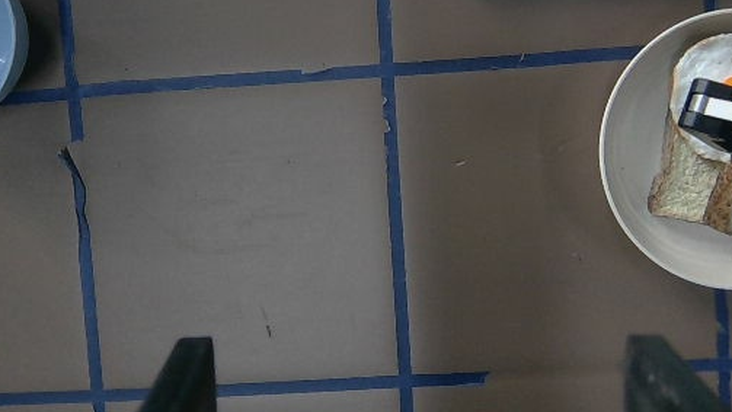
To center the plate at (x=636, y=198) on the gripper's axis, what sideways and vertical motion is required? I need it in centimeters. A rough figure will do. Right 19 cm and down 4 cm
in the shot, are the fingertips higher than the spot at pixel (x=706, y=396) Yes
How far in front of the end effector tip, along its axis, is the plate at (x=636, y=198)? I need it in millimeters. About 335 mm
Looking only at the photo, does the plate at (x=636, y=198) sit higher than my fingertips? Yes
